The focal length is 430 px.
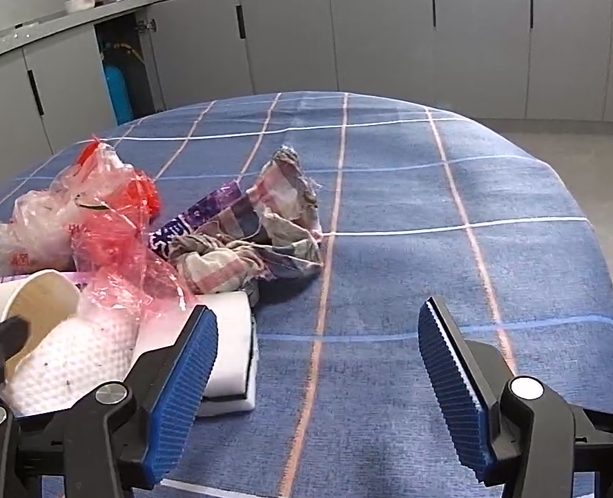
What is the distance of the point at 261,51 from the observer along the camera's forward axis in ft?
5.593

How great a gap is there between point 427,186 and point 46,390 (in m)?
0.285

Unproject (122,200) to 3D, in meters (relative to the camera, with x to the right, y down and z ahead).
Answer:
(-0.118, -0.029, 0.255)

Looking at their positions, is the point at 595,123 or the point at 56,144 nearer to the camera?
the point at 56,144

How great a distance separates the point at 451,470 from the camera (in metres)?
0.140

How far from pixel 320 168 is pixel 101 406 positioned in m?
0.319

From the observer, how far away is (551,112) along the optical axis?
1.671 metres

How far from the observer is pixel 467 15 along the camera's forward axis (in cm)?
147.4

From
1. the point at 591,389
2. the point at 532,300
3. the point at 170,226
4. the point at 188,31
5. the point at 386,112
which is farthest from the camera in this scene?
the point at 188,31

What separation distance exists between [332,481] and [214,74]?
191.4 centimetres

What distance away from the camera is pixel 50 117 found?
114.8cm

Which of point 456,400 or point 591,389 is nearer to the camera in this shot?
point 456,400

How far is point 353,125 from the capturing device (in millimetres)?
435

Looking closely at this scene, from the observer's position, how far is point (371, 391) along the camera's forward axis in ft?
0.592

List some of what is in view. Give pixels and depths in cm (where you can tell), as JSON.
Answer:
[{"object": "purple wrapper", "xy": [195, 223], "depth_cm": 26.8}, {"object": "crumpled checked cloth", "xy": [264, 233], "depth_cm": 25.6}, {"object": "blue checked tablecloth", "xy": [388, 247], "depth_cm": 26.5}, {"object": "white sponge block", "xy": [229, 358], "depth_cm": 17.6}, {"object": "cup", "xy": [1, 309]}]

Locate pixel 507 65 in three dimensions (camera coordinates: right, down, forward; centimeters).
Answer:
(87.5, -77.7, 157.6)

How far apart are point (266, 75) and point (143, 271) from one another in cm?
175.2

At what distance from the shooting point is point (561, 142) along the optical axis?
1.640 meters
